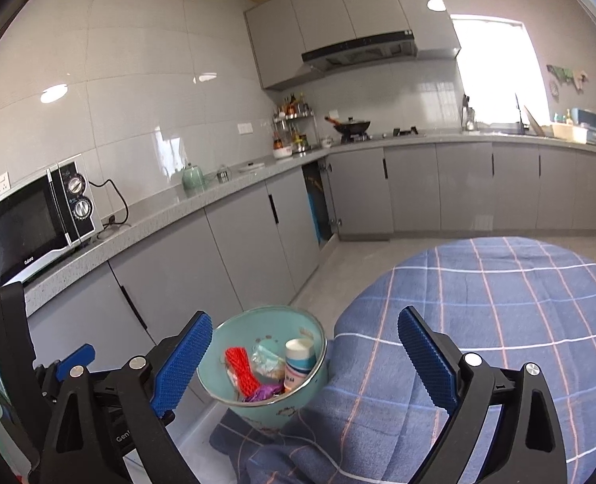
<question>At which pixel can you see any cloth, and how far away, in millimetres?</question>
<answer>(484, 300), 298 millimeters</answer>
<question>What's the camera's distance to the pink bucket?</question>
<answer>I don't see any pink bucket in this image.</answer>
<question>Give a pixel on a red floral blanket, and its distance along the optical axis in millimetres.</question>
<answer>The camera can't see the red floral blanket from here.</answer>
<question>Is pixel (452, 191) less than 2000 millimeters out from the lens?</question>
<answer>Yes</answer>
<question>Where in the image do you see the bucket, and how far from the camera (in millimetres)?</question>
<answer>(266, 408), 269 millimeters</answer>
